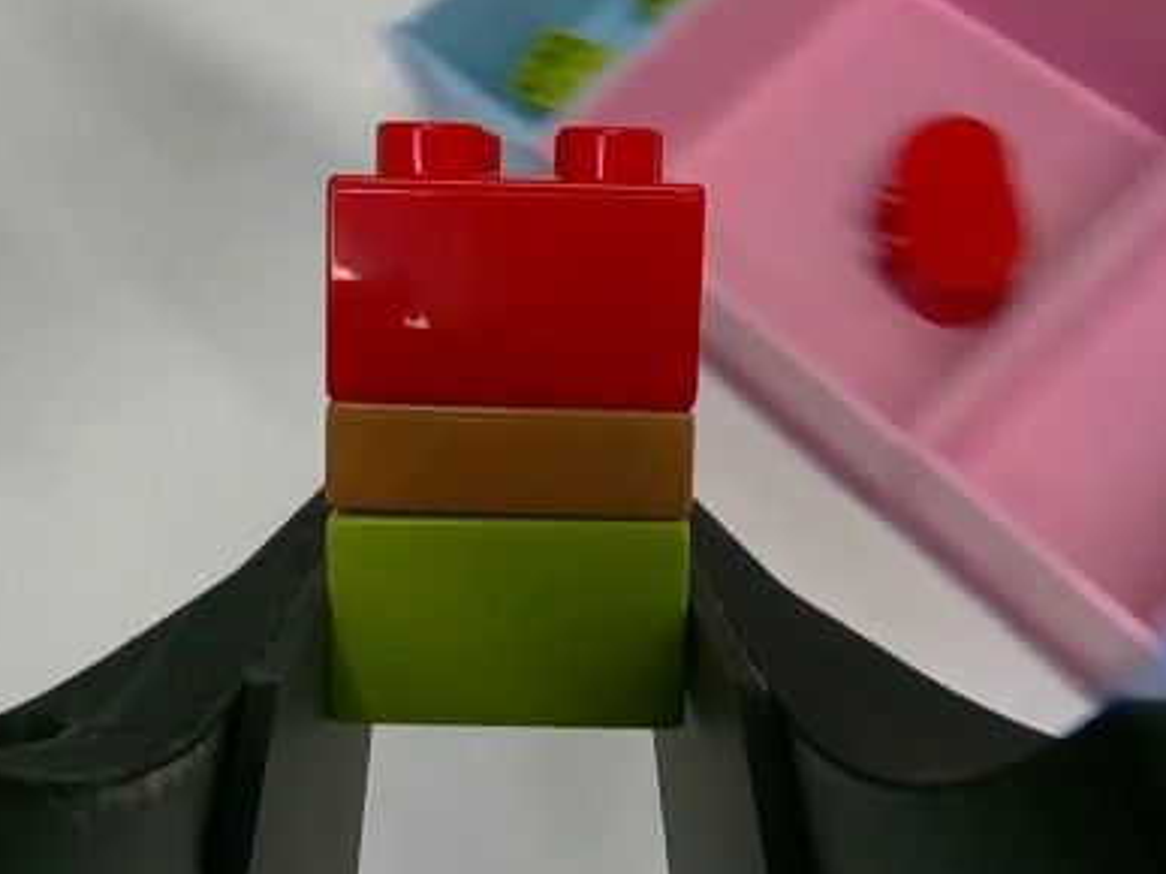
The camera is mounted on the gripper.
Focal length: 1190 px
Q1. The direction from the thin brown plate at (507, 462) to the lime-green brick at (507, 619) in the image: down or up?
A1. Down

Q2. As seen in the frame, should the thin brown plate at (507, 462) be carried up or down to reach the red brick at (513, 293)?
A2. Up

